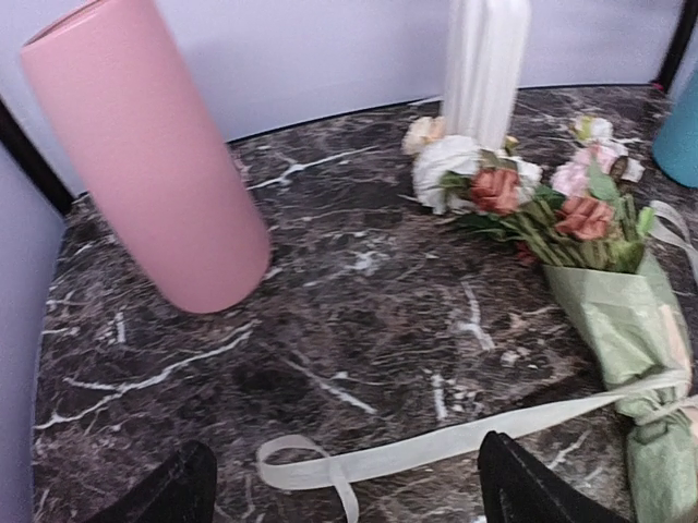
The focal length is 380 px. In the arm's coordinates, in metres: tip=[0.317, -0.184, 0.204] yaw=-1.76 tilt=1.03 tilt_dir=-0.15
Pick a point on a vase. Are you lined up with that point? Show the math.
Vase: pixel (110, 78)
Going straight down, the gripper lands at: (366, 479)
Error right in the image ≈ -0.118 m
Error up in the image ≈ 0.161 m
Image right, in the arm's axes = (cos(yaw), sin(yaw)) = (cos(-1.76), sin(-1.76)) = (-0.188, -0.982)
Image up, in the arm's axes = (-sin(yaw), cos(yaw)) = (0.982, -0.188)
Move = error right · image right + error up · image up = -0.118 · (-0.188, -0.982) + 0.161 · (0.982, -0.188) = (0.180, 0.086) m
Goal = tip + move = (0.317, -0.184) + (0.180, 0.086) = (0.497, -0.098) m
Length of the move = √(0.180² + 0.086²) = 0.199 m
Lined up (within 0.02 m)? 0.199 ≥ 0.02, so no
